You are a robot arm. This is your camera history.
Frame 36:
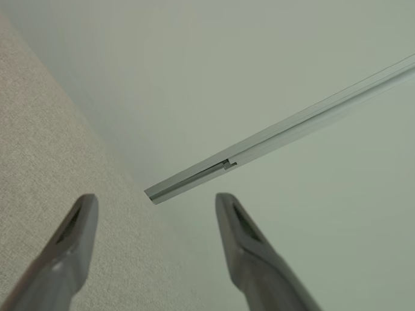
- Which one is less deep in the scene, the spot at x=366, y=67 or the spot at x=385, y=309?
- The spot at x=366, y=67
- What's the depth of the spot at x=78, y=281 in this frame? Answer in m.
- Approximately 0.076 m
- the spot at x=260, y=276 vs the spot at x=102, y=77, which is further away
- The spot at x=102, y=77
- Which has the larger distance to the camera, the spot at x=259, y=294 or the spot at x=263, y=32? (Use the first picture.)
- The spot at x=263, y=32
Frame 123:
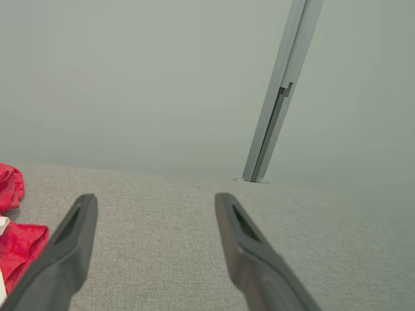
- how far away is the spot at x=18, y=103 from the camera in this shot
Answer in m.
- Approximately 0.592 m
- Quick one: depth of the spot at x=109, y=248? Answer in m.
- Approximately 0.276 m
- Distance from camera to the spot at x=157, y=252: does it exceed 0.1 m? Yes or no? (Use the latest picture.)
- Yes
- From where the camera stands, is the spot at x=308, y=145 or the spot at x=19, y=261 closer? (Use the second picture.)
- The spot at x=19, y=261
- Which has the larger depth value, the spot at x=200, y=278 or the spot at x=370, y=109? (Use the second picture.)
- The spot at x=370, y=109
